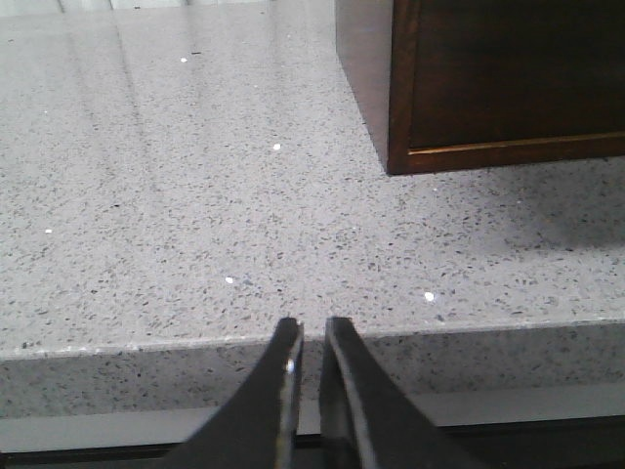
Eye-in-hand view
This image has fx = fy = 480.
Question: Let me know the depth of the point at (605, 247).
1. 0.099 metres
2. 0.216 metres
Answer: 2.

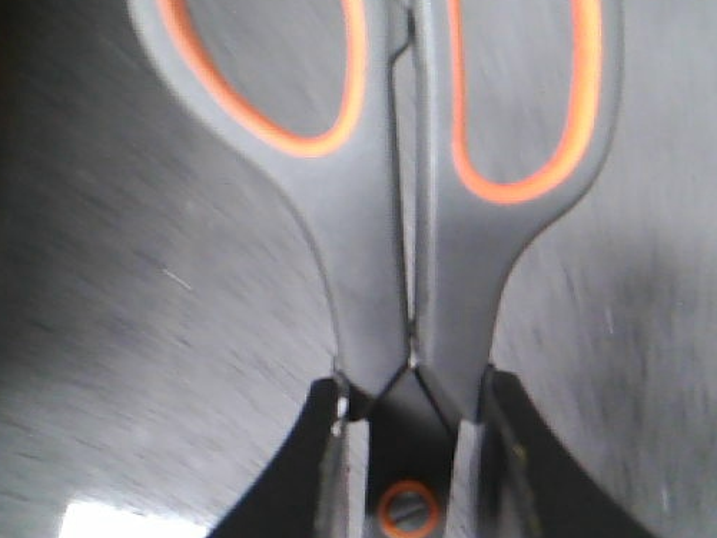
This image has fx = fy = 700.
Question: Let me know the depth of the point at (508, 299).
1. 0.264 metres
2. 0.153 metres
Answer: 1.

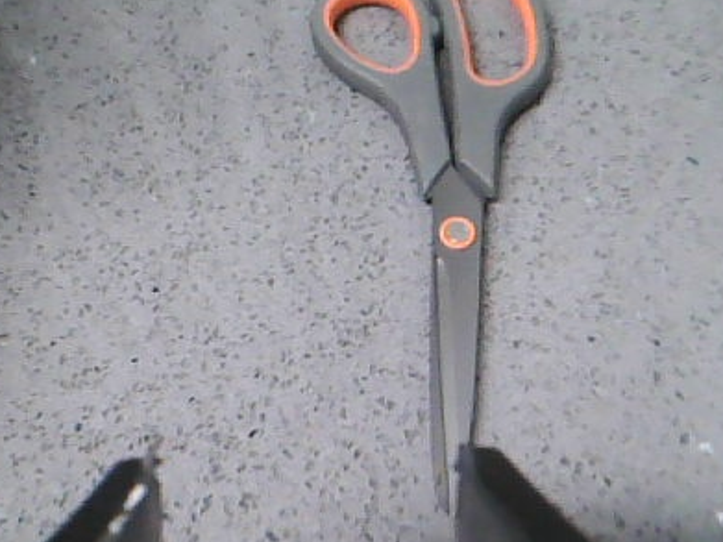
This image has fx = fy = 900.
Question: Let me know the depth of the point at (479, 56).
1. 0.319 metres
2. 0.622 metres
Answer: 1.

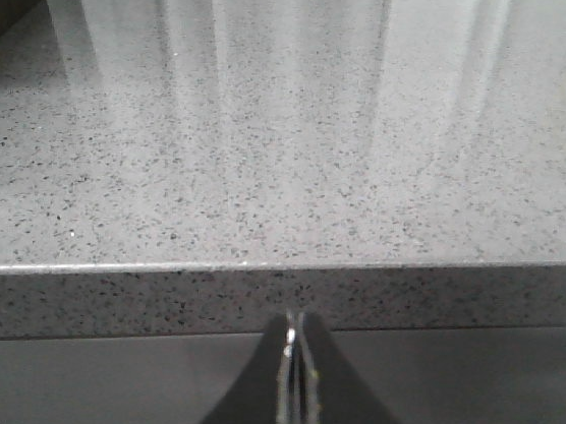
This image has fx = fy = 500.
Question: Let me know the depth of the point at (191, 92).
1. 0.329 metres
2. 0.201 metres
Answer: 1.

